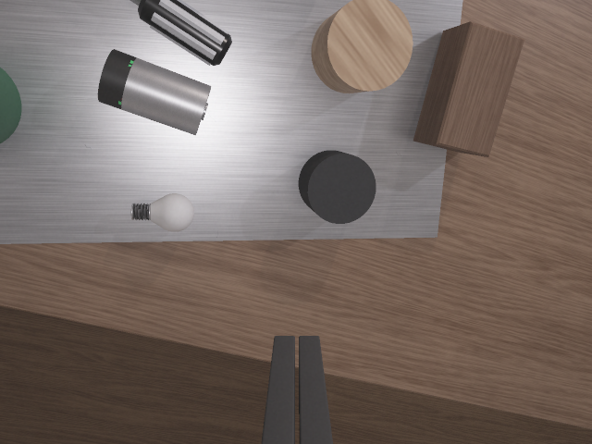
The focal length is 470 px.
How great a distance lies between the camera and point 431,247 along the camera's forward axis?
14.68 inches

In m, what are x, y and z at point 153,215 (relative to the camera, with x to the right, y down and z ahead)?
(-0.093, -0.005, 0.305)

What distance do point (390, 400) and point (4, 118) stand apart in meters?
1.168

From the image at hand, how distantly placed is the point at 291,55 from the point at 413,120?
4.02 inches

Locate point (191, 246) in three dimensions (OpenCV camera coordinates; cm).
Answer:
(-7.5, 1.8, 33.5)

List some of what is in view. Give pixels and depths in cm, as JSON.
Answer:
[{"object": "block", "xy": [468, 89], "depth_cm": 30.8}, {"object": "bulb", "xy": [166, 212], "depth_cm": 30.1}, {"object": "cylinder", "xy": [363, 46], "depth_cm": 28.3}, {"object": "cap", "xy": [337, 186], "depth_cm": 31.2}, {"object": "battery", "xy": [153, 92], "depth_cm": 27.6}]

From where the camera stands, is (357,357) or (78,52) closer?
(78,52)

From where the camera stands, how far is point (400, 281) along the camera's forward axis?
1.229 ft

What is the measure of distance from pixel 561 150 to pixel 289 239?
23.1 centimetres

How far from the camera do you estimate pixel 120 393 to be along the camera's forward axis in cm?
107.2

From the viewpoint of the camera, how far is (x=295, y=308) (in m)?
0.362

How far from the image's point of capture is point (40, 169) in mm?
304

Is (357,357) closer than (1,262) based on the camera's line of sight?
No

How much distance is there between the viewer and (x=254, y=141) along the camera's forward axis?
0.327 m

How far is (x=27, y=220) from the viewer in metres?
0.310

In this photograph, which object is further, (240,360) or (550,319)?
(240,360)

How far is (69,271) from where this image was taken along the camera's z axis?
1.059 feet

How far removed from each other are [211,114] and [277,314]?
0.515 ft
